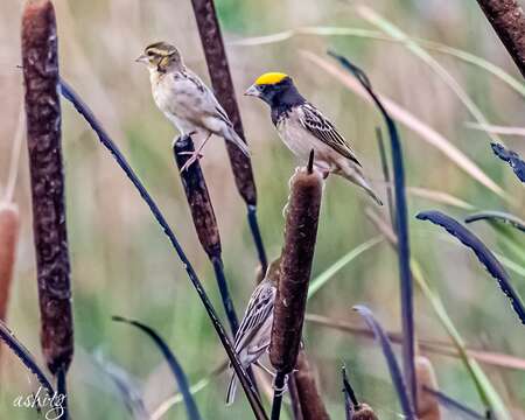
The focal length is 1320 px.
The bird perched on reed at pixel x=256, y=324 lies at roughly 102.4cm from the camera.
